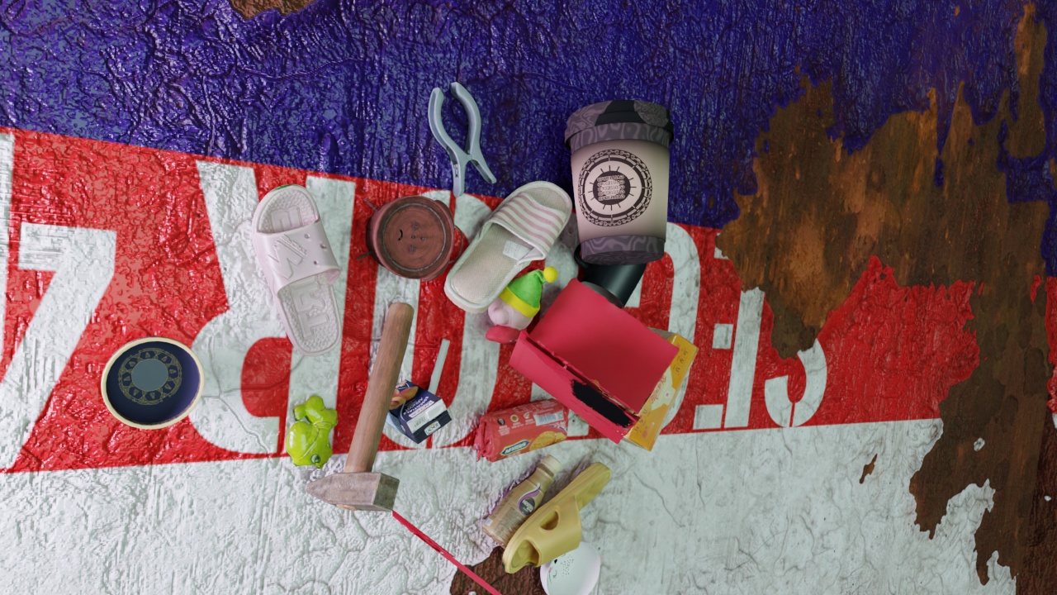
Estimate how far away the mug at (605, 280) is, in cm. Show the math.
Opposite edges: (573, 253), (643, 273)
Actual span ≈ 12.3 cm
Span in the image = √((643 − 573)² + (273 − 253)²) = 73 px
Focal length ≈ 760 px
Depth = focal length × actual span ÷ span in the image = 760 × 12.3 ÷ 73 = 128.1 cm
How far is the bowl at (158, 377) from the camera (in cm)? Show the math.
Opposite edges: (100, 383), (203, 383)
Actual span ≈ 12.8 cm
Span in the image = 203 − 100 = 103 px
Depth = focal length × actual span ÷ span in the image = 760 × 12.8 ÷ 103 = 94.4 cm
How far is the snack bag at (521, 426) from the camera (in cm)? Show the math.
Opposite edges: (474, 443), (568, 415)
Actual span ≈ 16.0 cm
Span in the image = √((568 − 474)² + (443 − 415)²) = 98 px
Depth = focal length × actual span ÷ span in the image = 760 × 16.0 ÷ 98 = 124.1 cm
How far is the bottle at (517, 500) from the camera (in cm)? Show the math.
Opposite edges: (556, 459), (490, 537)
Actual span ≈ 17.0 cm
Span in the image = √((556 − 490)² + (537 − 459)²) = 102 px
Depth = focal length × actual span ÷ span in the image = 760 × 17.0 ÷ 102 = 126.7 cm
